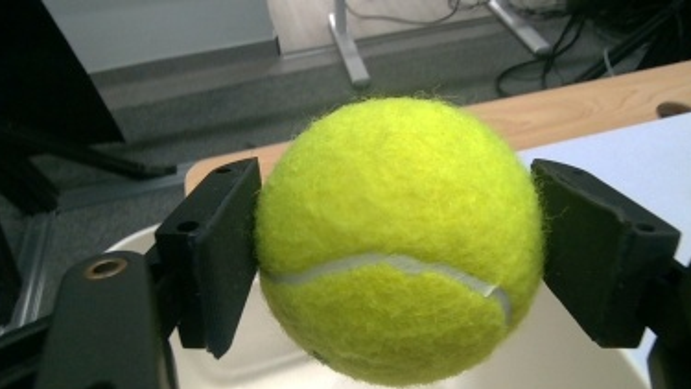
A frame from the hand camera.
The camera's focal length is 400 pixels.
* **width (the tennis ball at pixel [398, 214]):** 7 centimeters.
